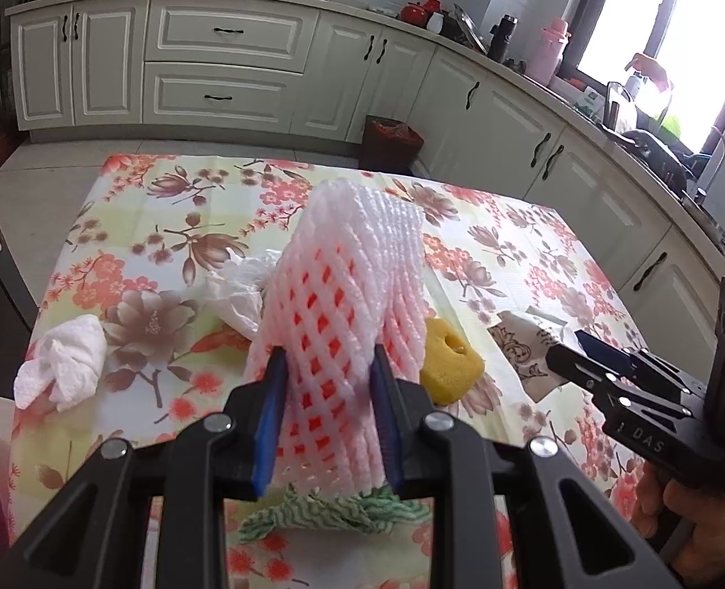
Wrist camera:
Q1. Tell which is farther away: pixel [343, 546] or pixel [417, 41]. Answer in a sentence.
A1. Of pixel [343, 546] and pixel [417, 41], the camera is farther from pixel [417, 41].

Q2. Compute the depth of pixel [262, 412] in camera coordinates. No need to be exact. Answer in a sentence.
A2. The camera sees pixel [262, 412] at a depth of 83 mm.

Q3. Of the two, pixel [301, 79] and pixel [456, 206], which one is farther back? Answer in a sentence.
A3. Between pixel [301, 79] and pixel [456, 206], the more distant from the lens is pixel [301, 79].

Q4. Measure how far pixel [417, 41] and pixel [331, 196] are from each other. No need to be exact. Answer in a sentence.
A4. In the real scene, pixel [417, 41] and pixel [331, 196] are separated by 1694 mm, point to point.

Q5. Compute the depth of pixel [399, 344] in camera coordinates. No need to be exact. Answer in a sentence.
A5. Pixel [399, 344] sits 133 mm from the camera.

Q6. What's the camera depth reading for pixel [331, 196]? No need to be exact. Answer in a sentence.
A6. Pixel [331, 196] appears at a camera distance of 115 mm.

